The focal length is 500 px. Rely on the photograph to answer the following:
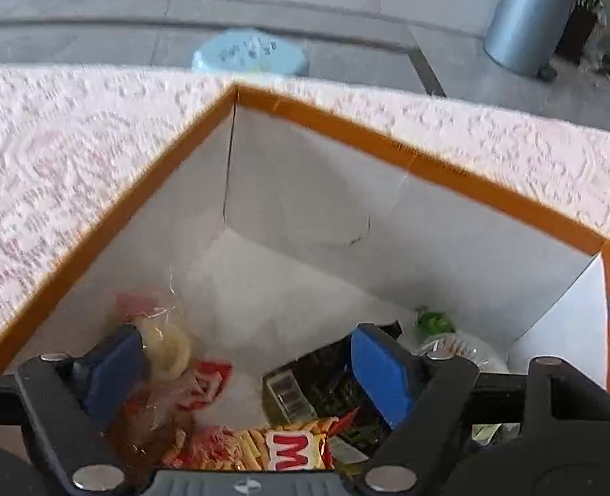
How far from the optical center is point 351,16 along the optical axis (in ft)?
4.882

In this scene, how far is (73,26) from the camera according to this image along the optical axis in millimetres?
1200

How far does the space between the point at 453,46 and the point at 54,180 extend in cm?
148.1

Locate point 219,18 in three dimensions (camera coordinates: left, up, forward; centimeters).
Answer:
(24.0, 67.1, 133.3)

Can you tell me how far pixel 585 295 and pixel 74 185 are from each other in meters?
0.325

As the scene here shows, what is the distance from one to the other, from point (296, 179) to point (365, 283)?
8.0cm

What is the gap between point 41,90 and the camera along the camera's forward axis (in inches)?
14.77

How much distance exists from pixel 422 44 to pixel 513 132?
3.691ft

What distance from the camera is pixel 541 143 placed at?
1.544 ft

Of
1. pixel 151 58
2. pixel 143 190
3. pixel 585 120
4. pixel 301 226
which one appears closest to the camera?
pixel 143 190

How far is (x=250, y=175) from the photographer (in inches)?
10.73

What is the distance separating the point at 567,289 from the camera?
246 millimetres

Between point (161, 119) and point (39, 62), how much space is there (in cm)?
96.1

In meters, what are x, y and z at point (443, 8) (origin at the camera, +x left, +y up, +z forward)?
(-0.489, 0.793, 1.493)

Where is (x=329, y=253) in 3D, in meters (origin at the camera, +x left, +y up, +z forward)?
(-0.014, -0.004, 0.292)

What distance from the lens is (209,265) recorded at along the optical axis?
294 mm

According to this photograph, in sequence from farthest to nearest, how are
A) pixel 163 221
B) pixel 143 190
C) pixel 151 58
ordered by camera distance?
pixel 151 58, pixel 163 221, pixel 143 190

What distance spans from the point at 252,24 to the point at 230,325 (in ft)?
4.167

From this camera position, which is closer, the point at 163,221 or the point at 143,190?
the point at 143,190

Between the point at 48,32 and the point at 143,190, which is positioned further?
the point at 48,32

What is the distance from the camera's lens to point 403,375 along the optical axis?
10.5cm

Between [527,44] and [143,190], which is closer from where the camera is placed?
[143,190]

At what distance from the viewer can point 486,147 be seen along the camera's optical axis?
17.36 inches
